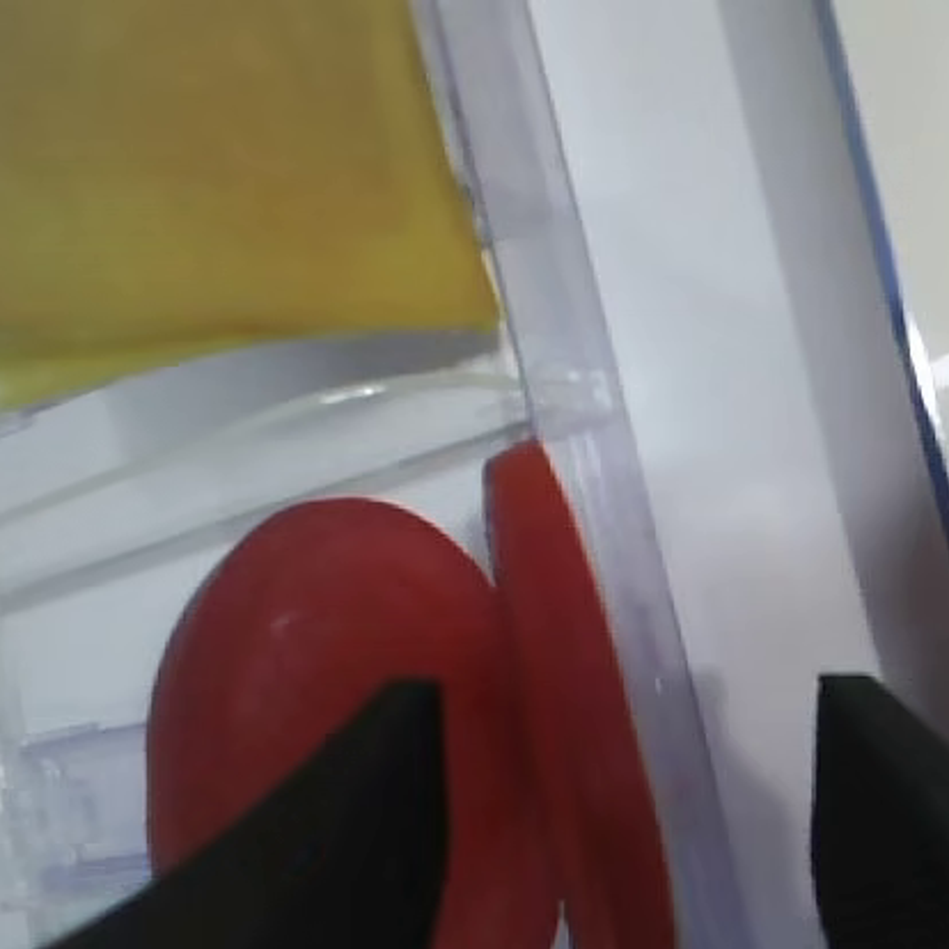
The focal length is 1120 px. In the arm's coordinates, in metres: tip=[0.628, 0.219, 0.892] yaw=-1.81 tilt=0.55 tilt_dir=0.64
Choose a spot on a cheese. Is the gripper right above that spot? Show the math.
Cheese: at (163, 186)
Going straight down, the gripper lands at: (653, 743)
Offset right in the image ≈ -0.072 m
Offset up in the image ≈ 0.070 m
Image right, in the arm's axes = (cos(yaw), sin(yaw)) = (cos(-1.81), sin(-1.81)) = (-0.237, -0.972)
Image up, in the arm's axes = (-sin(yaw), cos(yaw)) = (0.972, -0.237)
Move = offset right * image right + offset up * image up = -0.072 * (-0.237, -0.972) + 0.070 * (0.972, -0.237) = (0.085, 0.053) m
Goal = tip + move = (0.628, 0.219) + (0.085, 0.053) = (0.713, 0.272) m
Distance to move = sqrt(0.085^2 + 0.053^2) = 0.100 m
Lined up (within 0.02 m)? 0.100 >= 0.02, so no
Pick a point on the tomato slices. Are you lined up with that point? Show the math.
Tomato slices: at (344, 654)
Going straight down, the gripper lands at: (653, 743)
Offset right in the image ≈ -0.052 m
Offset up in the image ≈ 0.005 m
Image right, in the arm's axes = (cos(yaw), sin(yaw)) = (cos(-1.81), sin(-1.81)) = (-0.237, -0.972)
Image up, in the arm's axes = (-sin(yaw), cos(yaw)) = (0.972, -0.237)
Move = offset right * image right + offset up * image up = -0.052 * (-0.237, -0.972) + 0.005 * (0.972, -0.237) = (0.017, 0.049) m
Goal = tip + move = (0.628, 0.219) + (0.017, 0.049) = (0.645, 0.268) m
Distance to move = sqrt(0.017^2 + 0.049^2) = 0.052 m
Lined up (within 0.02 m)? 0.052 >= 0.02, so no
